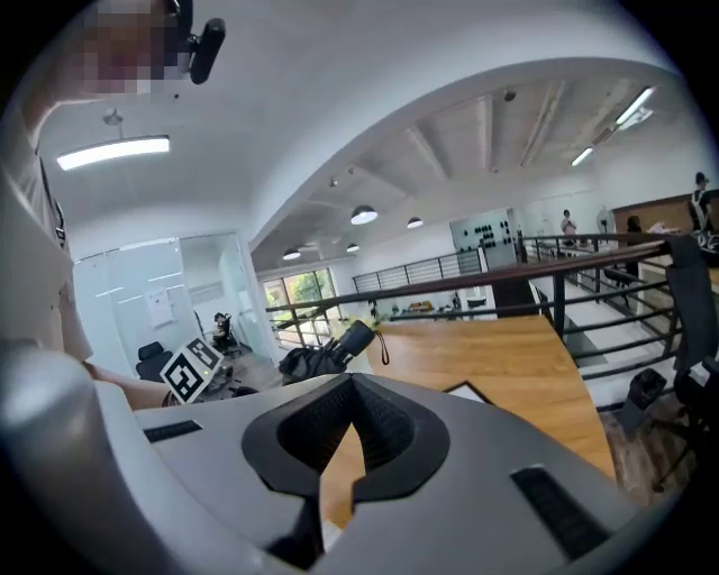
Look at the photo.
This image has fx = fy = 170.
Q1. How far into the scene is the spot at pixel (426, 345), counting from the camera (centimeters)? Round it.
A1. 79 centimeters.

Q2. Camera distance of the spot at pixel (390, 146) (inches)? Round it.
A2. 121 inches.

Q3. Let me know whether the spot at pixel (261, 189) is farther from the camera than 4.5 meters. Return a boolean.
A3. False

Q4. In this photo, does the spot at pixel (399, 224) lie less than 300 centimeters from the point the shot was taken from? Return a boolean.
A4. False

